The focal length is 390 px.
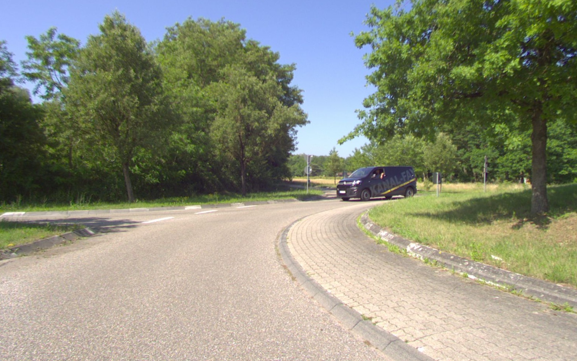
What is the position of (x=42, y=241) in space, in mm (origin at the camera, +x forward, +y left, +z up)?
(8239, 5169, -1249)

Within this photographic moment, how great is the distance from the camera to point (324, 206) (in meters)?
18.6

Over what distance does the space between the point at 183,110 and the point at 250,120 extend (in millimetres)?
4106

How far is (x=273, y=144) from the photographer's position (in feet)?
73.3

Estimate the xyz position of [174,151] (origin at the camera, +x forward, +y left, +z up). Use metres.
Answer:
(22.41, 6.58, 1.61)

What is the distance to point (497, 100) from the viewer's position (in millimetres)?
7662

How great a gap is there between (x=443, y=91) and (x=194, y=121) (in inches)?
707

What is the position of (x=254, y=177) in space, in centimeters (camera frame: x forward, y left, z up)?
(2932, 256, 18)

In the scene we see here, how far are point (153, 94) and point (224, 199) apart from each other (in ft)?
23.1

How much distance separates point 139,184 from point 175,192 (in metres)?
2.24

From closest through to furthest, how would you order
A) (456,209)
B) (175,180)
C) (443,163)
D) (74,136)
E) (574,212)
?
(574,212) < (456,209) < (74,136) < (175,180) < (443,163)

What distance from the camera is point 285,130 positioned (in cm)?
2188

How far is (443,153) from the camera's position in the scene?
37591 millimetres

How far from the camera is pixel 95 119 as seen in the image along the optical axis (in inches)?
666

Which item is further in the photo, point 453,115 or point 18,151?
point 18,151

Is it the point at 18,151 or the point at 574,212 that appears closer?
the point at 574,212

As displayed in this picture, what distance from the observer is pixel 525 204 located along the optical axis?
9.69m

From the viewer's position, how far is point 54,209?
19.0 meters

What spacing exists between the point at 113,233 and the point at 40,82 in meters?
17.3

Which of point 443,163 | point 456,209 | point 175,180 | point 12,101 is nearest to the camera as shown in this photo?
point 456,209

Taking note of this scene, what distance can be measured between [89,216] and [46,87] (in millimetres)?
11125

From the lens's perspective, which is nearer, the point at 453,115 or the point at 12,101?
the point at 453,115

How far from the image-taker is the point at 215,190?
91.5ft
